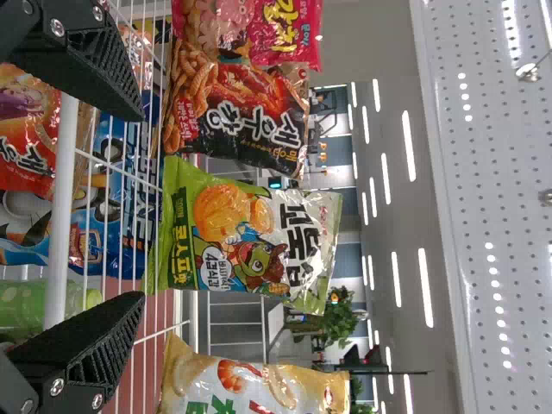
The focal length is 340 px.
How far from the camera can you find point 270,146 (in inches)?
17.78

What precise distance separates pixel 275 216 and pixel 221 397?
208 mm

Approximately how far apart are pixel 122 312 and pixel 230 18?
45.7cm

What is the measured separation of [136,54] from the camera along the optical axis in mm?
559

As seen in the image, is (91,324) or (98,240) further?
(98,240)

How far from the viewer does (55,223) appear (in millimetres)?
245

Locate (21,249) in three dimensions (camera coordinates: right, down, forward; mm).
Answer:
(-318, 55, 416)

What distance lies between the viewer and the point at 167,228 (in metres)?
0.402

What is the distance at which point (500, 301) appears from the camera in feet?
1.391

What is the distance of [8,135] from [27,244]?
0.130 metres

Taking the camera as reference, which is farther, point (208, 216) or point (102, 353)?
point (208, 216)

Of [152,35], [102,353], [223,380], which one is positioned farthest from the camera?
[152,35]

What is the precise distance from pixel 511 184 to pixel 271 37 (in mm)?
391

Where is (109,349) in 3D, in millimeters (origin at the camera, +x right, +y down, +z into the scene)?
(-54, 46, 107)

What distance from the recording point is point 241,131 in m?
0.449

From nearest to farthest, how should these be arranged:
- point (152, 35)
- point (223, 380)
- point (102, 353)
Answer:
1. point (102, 353)
2. point (223, 380)
3. point (152, 35)

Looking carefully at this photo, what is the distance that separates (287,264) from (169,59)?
1.011 feet

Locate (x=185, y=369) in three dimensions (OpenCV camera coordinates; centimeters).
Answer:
(-10.2, 18.0, 36.8)

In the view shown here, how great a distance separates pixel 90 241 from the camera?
416mm

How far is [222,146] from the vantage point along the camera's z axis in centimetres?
44.2

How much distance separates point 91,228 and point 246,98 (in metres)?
0.254

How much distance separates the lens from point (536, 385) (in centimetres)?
40.4

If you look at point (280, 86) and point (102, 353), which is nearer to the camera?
point (102, 353)
